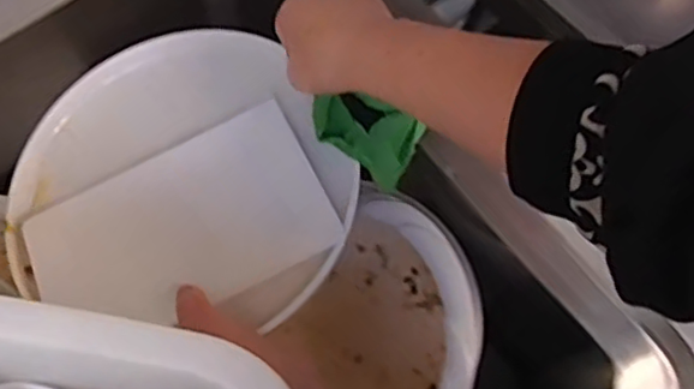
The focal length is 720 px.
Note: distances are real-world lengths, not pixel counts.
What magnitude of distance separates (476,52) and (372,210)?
196 mm

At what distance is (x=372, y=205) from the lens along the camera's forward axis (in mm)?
574

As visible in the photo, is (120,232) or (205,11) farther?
(205,11)

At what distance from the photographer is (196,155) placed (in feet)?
1.84

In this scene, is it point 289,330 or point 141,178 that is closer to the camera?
point 141,178

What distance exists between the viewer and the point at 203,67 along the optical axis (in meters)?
0.59

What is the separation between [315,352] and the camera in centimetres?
63.6

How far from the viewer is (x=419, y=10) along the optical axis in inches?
23.71

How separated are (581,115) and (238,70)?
0.33m

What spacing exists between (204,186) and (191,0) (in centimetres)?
24.3

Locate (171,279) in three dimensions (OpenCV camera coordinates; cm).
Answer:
(-12.6, 6.1, 51.5)

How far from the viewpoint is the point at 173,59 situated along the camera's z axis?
0.58 m

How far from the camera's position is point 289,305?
1.607 feet

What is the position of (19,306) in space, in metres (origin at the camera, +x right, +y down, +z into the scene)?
(-0.148, 0.051, 0.323)

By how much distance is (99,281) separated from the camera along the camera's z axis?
1.697 feet

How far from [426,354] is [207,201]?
215 millimetres

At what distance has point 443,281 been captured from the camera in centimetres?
52.2

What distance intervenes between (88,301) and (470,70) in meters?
0.31

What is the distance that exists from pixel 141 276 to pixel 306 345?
18.3cm

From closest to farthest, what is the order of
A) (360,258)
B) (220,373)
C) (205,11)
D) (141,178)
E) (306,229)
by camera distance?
(220,373) < (306,229) < (141,178) < (360,258) < (205,11)

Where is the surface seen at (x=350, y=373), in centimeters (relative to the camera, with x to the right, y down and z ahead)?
(0.3, 15.3, 61.6)

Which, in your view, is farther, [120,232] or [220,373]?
[120,232]

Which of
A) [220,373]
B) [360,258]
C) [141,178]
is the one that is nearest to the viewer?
[220,373]
